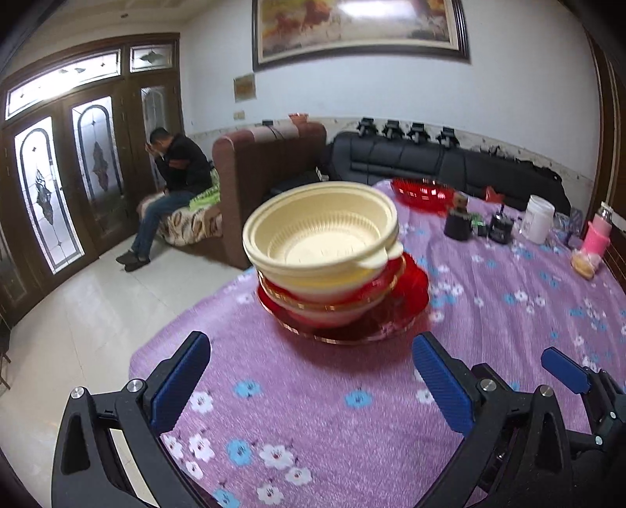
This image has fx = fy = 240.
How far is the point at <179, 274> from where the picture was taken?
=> Looks like 167.5 cm.
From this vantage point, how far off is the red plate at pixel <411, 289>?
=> Close to 28.0 cm.
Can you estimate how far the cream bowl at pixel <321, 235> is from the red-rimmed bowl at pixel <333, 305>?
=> Straight line: 9.5 cm.
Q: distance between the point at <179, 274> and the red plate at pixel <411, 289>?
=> Close to 180.9 cm.
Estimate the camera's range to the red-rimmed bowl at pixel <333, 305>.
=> Estimated at 21.6 cm.
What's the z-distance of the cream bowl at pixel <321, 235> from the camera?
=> That's 27.8 cm.
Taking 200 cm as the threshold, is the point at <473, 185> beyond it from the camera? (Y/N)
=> N
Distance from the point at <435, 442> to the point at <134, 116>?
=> Somewhere around 339.3 cm.
